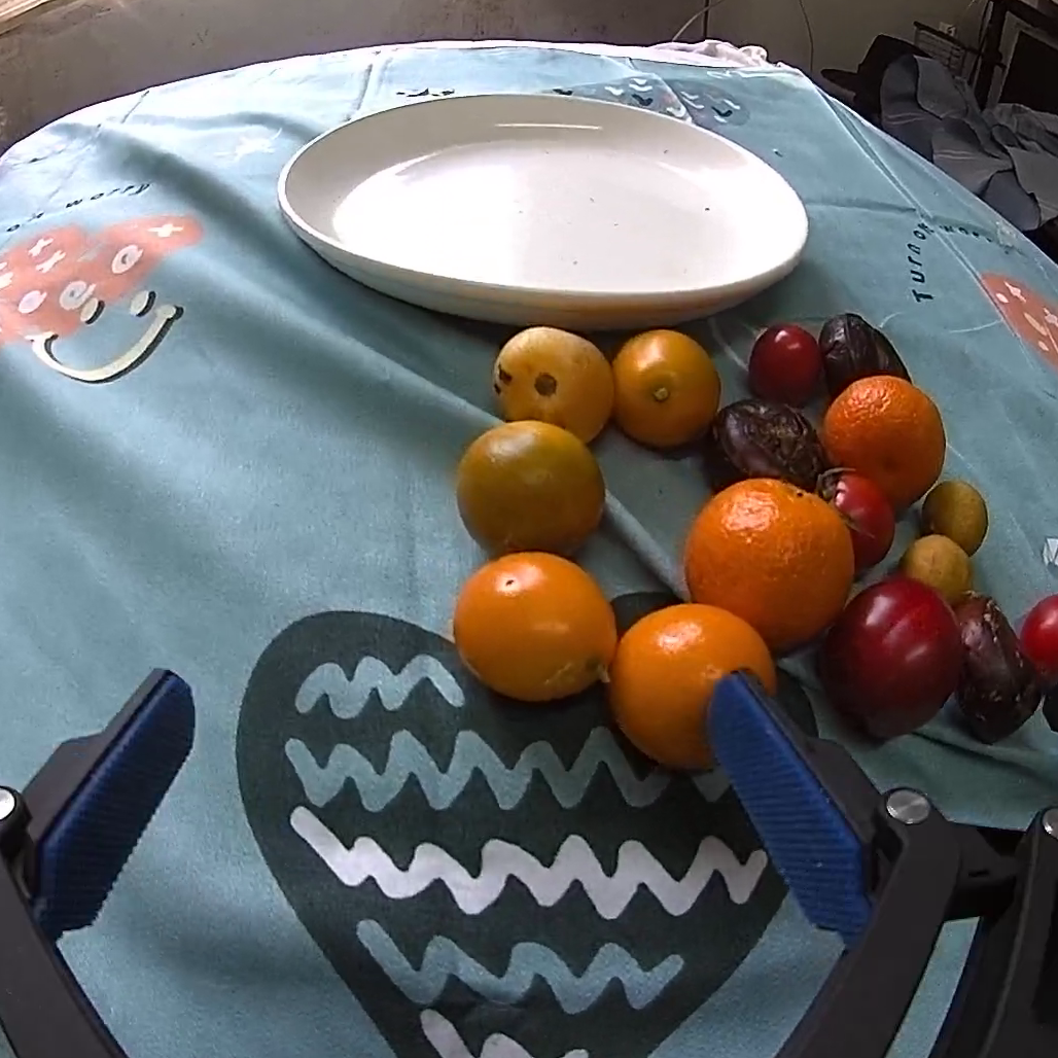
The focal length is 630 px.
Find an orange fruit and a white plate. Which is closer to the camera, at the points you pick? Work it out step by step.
Orange fruit: at (532, 626), depth ≈ 13.3 cm
White plate: at (492, 207), depth ≈ 29.7 cm
Compare the depths: 13.3 < 29.7
Answer: orange fruit
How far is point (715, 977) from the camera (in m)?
0.099
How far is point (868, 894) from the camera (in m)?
0.052
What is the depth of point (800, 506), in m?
0.140
